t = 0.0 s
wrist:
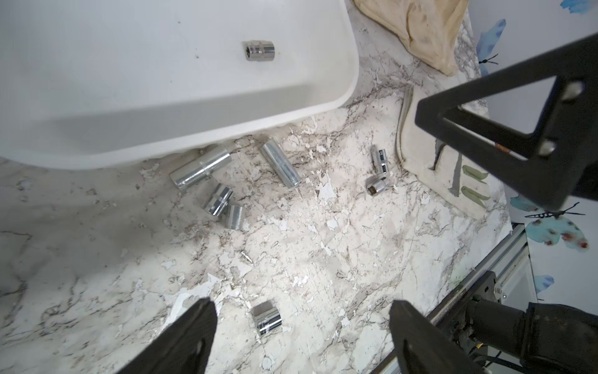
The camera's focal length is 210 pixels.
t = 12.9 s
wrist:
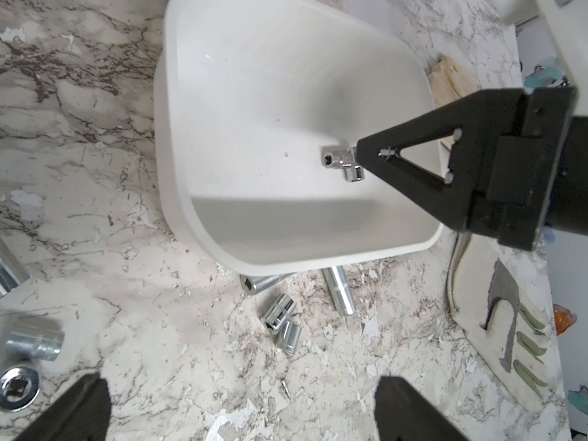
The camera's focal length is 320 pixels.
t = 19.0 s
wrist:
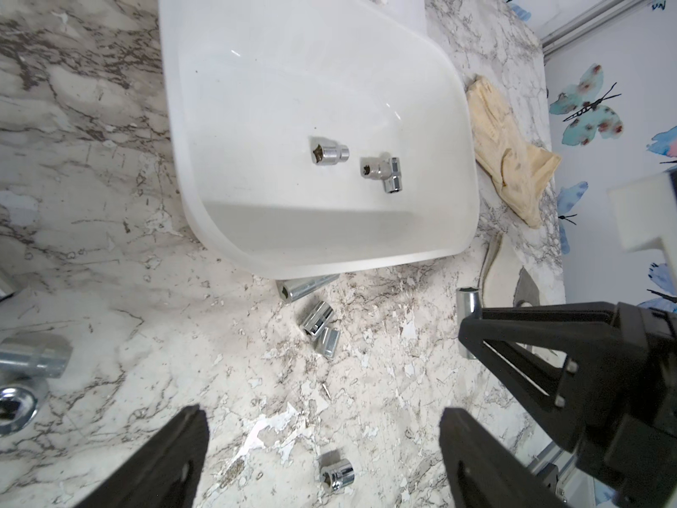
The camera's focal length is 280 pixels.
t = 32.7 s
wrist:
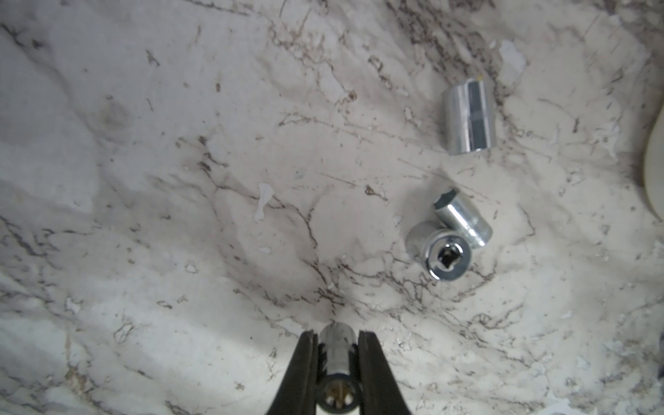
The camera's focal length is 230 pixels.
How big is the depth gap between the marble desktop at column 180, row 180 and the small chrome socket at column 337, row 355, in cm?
2.2 cm.
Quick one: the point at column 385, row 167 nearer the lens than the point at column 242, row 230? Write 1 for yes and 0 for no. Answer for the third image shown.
0
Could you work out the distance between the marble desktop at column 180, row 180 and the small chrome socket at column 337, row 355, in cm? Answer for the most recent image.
9.1 cm.
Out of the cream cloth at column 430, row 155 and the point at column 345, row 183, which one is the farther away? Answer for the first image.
The cream cloth at column 430, row 155.
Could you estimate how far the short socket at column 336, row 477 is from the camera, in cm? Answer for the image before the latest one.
21.0 cm.
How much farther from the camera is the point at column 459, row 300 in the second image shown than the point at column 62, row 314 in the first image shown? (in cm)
28.8 cm.
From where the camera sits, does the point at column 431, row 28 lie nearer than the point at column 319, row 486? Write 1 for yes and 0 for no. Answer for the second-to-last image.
0
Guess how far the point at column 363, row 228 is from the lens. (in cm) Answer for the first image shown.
26.9 cm.
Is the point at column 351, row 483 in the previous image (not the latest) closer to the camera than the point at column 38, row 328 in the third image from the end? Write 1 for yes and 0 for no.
0
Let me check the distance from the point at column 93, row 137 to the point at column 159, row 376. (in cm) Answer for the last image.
10.5 cm.
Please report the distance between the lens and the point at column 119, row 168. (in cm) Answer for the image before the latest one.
15.3 cm.
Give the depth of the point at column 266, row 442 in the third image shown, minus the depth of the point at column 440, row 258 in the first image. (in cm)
-15.0 cm.
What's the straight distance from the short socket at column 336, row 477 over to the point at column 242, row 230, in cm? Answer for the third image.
18.4 cm.
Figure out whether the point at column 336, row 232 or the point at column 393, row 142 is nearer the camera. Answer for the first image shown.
The point at column 336, row 232.
